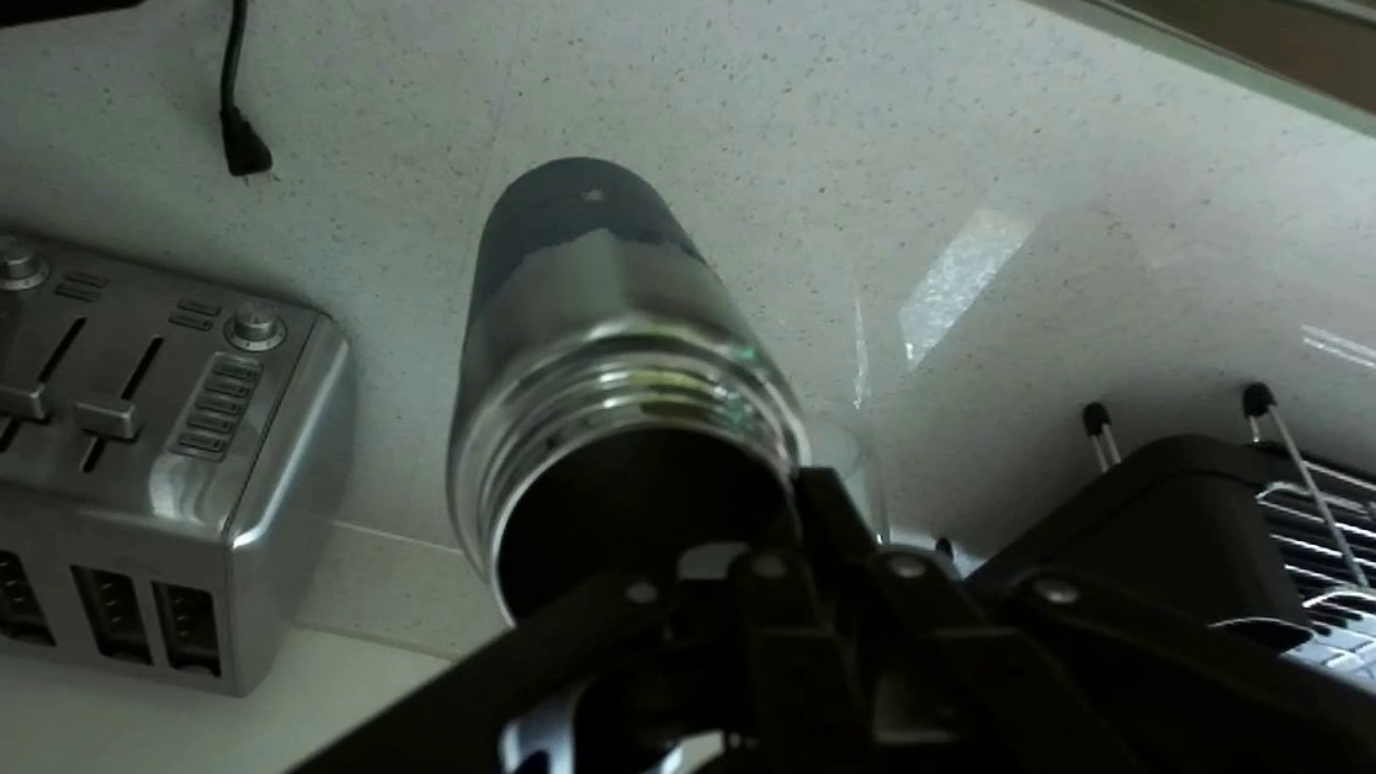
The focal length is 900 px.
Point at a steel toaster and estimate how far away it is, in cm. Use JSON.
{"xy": [67, 430], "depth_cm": 51.0}
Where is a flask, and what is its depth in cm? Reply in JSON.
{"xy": [598, 284], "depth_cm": 17.3}
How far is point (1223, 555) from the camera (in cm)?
54.5
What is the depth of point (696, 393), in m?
0.158
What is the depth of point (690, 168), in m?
0.538
